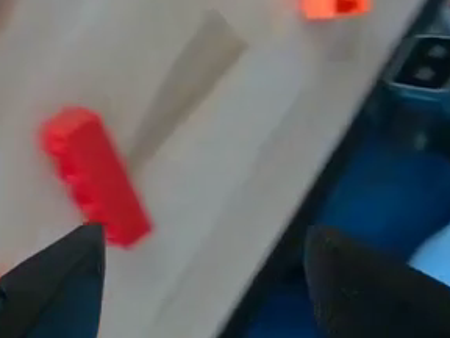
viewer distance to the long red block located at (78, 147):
224 mm
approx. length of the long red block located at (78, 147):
70 mm
